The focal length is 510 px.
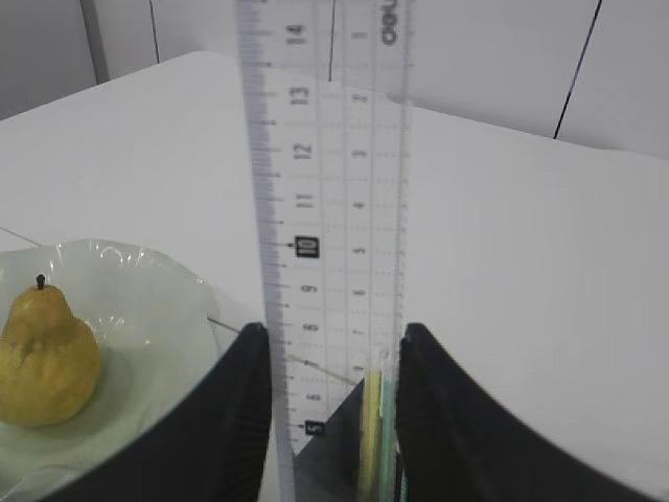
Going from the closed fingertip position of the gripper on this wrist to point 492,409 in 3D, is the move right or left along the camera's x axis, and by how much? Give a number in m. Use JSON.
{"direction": "right", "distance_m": 0.026}

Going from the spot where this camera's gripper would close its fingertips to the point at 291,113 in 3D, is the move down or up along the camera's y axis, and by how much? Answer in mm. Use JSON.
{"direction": "up", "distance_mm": 47}

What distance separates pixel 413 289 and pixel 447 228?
0.395ft

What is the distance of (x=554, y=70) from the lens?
2.586 ft

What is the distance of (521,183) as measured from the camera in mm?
677

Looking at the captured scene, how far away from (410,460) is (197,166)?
60.2cm

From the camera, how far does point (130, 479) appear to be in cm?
6.4

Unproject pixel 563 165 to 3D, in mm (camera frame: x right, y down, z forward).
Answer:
(321, -92, 729)

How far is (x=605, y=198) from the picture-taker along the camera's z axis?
0.659m

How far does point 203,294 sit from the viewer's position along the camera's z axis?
39.3 centimetres

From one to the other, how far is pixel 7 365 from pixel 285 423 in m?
0.258

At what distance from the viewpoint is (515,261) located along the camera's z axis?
0.535 meters

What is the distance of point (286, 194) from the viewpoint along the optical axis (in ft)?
0.330

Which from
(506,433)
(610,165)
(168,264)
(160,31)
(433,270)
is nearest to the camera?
(506,433)

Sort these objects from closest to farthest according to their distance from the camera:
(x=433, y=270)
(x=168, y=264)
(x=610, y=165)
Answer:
(x=168, y=264) < (x=433, y=270) < (x=610, y=165)

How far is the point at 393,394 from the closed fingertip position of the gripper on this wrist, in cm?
2.0

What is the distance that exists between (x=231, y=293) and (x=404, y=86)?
398 millimetres

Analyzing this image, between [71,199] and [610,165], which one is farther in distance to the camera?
[610,165]

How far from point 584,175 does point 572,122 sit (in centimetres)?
15.0

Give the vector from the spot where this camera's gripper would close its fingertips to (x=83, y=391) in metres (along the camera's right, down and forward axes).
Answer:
(-0.163, 0.079, 0.214)

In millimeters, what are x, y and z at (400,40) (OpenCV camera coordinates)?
(11, -33, 89)

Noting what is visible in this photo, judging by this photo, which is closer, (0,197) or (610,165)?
(0,197)

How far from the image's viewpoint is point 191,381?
0.346 meters

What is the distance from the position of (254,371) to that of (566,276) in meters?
0.492

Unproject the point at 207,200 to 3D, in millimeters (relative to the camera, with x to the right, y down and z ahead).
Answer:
(-150, -36, 595)

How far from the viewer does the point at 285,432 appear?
0.127 meters

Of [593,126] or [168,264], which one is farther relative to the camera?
[593,126]
